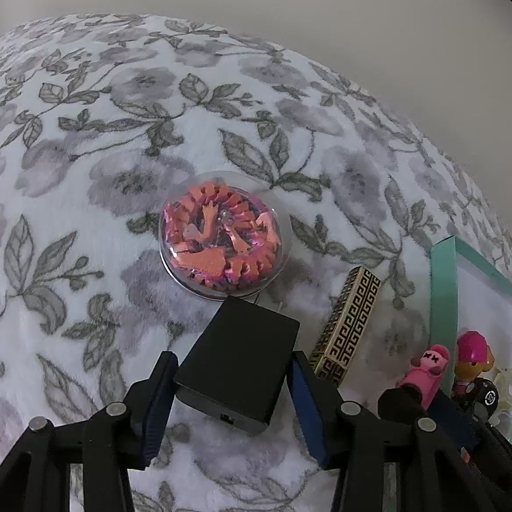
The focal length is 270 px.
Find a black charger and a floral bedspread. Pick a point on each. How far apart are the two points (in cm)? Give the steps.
Black charger: pixel (230, 376), depth ~ 10.2 cm
Floral bedspread: pixel (27, 293), depth ~ 12.9 cm
Offset across the image ~ 12.6 cm
Depth offset = 12.9 - 10.2 = 2.7 cm
Straight-line distance = sqrt(offset across the image**2 + depth offset**2) = sqrt(12.6**2 + 2.7**2) = 12.9 cm
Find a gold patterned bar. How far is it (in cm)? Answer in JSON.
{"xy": [335, 348], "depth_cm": 14.1}
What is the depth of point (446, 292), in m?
0.164
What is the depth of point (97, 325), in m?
0.134
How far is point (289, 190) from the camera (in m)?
0.178
